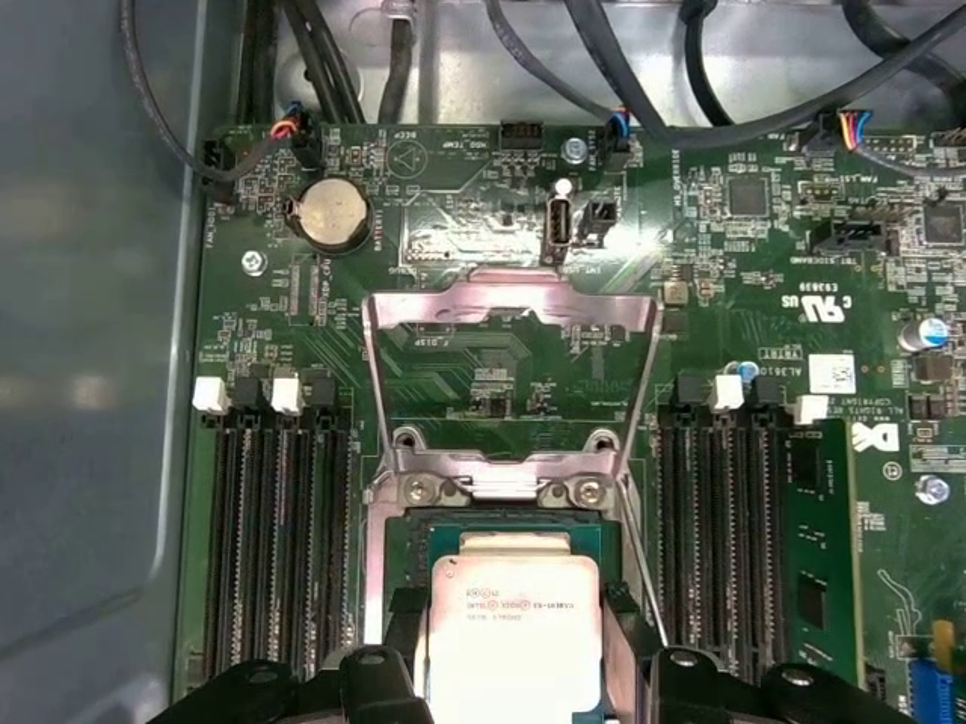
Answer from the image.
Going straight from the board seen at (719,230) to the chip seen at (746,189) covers 0.6 inches.
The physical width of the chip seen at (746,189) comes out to 0.5 inches.
